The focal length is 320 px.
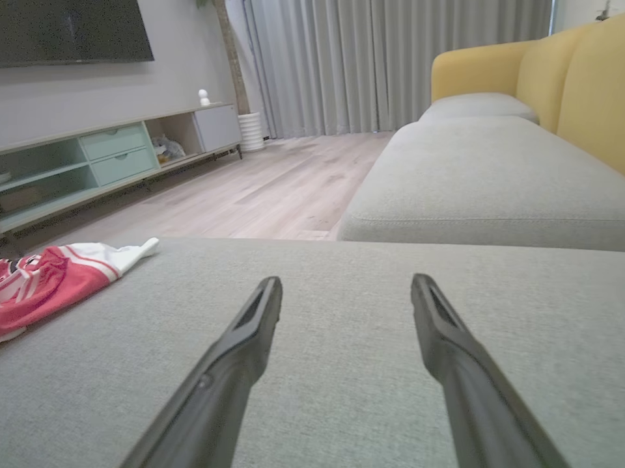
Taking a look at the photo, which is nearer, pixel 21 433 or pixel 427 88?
pixel 21 433

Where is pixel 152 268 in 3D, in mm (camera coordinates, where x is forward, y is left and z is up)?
(427, 205, -45)

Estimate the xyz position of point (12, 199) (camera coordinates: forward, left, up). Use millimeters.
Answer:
(1837, 1615, 186)

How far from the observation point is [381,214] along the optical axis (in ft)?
1.912

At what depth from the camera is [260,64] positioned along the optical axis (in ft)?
12.453

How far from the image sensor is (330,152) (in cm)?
285.5

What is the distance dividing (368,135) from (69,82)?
97.00 inches

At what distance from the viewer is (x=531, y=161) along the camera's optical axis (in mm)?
651

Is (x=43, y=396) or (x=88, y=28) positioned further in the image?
(x=88, y=28)

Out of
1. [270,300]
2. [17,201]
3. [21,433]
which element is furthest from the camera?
[17,201]

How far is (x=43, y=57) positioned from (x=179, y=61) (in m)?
1.140

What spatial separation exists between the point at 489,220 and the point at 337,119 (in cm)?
342.5

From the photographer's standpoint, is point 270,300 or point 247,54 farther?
point 247,54

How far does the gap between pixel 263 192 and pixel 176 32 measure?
1.845 metres

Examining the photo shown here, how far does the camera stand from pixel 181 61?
293.8 cm

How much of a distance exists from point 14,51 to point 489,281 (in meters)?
2.530

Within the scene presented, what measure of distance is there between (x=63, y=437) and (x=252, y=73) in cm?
414.2

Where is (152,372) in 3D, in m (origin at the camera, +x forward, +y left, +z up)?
(0.245, 0.121, -0.106)

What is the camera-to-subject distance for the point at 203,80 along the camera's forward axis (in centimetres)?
315.2

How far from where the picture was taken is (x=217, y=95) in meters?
3.318

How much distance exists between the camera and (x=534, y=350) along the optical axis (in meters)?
0.196

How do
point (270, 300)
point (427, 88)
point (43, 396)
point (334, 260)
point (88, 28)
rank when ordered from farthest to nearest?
point (427, 88)
point (88, 28)
point (334, 260)
point (43, 396)
point (270, 300)

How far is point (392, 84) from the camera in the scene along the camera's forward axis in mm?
3342
